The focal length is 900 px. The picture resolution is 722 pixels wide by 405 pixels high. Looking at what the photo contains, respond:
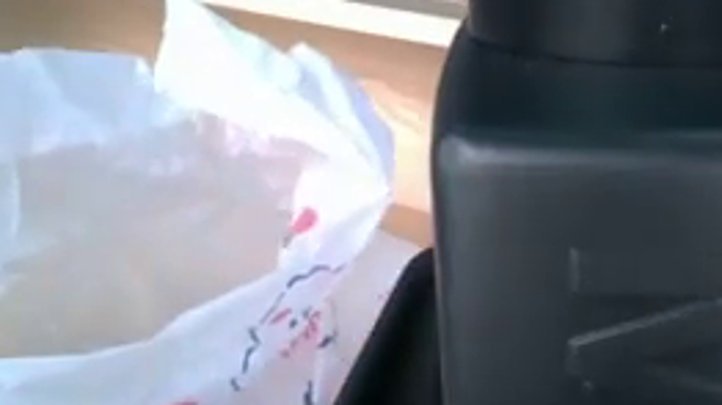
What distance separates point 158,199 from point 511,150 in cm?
48.7

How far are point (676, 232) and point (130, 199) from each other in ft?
1.651

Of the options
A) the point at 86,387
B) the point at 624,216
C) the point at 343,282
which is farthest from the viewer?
the point at 343,282

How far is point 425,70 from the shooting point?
0.668 meters

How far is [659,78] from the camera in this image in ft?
0.220

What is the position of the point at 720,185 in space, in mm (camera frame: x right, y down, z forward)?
(25, -1, 59)

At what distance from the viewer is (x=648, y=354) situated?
64mm

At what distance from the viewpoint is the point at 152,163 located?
546 millimetres

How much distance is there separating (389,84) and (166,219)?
0.784 feet

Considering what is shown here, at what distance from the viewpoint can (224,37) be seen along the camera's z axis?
1.371 feet

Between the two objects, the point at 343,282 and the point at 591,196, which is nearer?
the point at 591,196

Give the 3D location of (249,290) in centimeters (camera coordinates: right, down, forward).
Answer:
(-4.2, 3.5, 36.7)

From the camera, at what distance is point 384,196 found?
1.296 feet

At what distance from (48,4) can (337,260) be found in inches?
23.98

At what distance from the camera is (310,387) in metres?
0.395

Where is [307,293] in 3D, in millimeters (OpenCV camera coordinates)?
(-21, 39, 387)

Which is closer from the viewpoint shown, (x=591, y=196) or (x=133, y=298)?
(x=591, y=196)

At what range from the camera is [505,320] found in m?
0.065

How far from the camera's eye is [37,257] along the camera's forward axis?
522 mm

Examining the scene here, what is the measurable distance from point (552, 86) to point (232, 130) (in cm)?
42.9

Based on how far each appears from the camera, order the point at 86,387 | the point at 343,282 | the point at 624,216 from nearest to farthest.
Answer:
the point at 624,216
the point at 86,387
the point at 343,282
